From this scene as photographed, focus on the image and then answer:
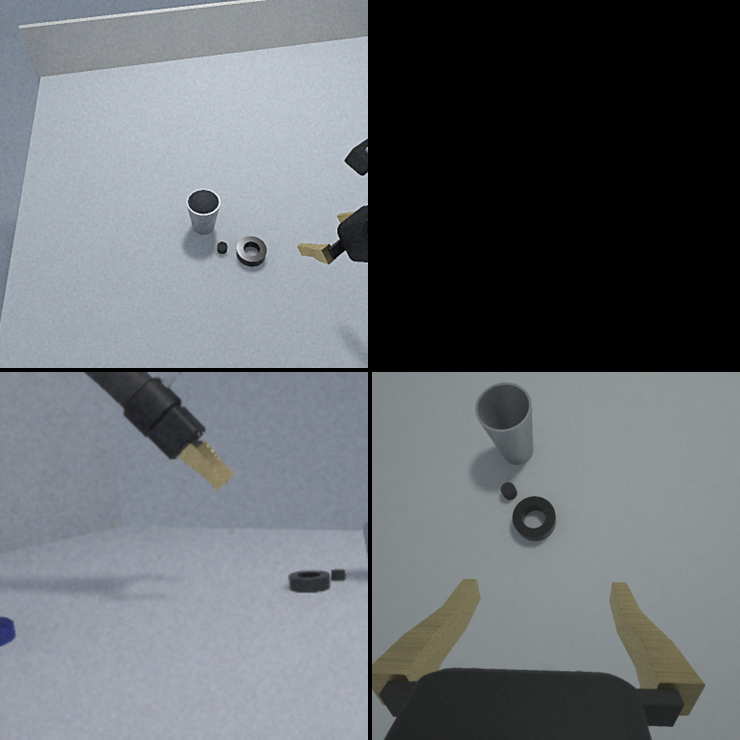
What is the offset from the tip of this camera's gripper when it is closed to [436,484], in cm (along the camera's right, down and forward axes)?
(-17.0, -13.0, 19.7)

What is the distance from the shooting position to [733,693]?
0.899 ft

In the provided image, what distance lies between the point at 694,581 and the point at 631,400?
0.285 m

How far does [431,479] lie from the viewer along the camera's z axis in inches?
13.61

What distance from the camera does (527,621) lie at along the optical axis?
0.301m

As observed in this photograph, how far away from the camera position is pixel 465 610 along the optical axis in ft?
0.419

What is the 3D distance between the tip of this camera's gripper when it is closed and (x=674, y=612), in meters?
0.222

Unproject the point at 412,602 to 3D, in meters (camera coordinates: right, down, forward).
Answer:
(-0.194, 0.064, 0.313)

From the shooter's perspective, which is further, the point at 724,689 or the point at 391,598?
the point at 391,598

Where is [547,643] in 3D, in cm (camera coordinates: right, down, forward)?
(-1.1, 11.1, 29.5)

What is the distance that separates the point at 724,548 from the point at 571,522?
0.204m

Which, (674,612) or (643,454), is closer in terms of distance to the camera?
(674,612)

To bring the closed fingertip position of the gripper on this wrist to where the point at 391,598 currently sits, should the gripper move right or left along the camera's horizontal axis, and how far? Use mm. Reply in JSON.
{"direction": "left", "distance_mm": 217}

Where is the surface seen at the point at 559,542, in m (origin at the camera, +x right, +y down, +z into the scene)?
(0.005, -0.018, 0.318)

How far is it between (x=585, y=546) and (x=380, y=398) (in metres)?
0.413

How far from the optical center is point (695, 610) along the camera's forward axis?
293 millimetres

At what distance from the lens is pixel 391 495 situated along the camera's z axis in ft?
1.129

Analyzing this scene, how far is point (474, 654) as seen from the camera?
0.972 feet

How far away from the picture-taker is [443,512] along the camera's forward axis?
0.335m

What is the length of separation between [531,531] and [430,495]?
0.554 feet

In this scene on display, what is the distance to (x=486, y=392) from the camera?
0.273 m

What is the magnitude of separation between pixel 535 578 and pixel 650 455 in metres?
0.243

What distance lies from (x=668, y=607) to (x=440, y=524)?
1.092 feet

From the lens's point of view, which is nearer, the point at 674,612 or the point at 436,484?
the point at 674,612

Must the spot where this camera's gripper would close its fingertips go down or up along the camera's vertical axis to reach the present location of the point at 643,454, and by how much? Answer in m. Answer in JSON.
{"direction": "up", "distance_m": 0.171}
